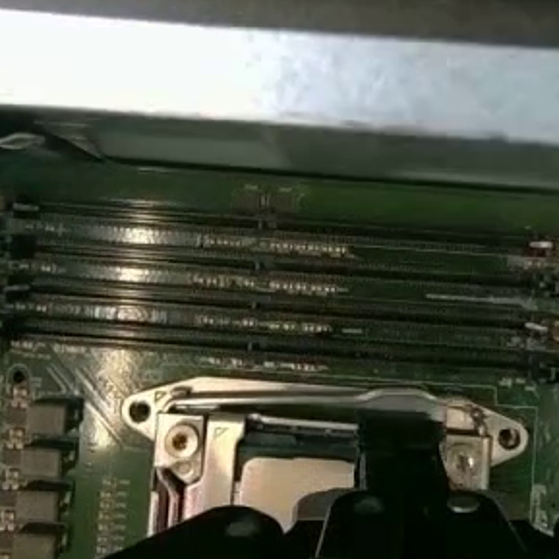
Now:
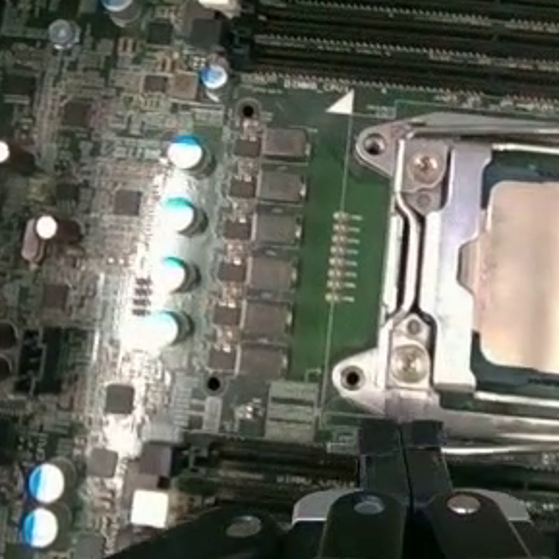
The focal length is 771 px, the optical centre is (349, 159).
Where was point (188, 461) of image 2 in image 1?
out of view
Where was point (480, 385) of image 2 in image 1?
out of view
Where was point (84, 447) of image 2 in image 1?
out of view
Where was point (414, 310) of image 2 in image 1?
out of view
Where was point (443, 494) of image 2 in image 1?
on the gripper
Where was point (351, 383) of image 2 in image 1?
out of view
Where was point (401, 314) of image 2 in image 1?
out of view
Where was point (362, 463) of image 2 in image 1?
out of view
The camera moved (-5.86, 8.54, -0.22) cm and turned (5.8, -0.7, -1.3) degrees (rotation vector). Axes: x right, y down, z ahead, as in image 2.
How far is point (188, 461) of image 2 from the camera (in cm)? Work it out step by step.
Same point in image 1: out of view, so can't triangulate
Depth ≈ 16.5 cm
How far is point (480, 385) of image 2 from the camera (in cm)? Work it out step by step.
Same point in image 1: out of view, so can't triangulate
Depth ≈ 17.7 cm
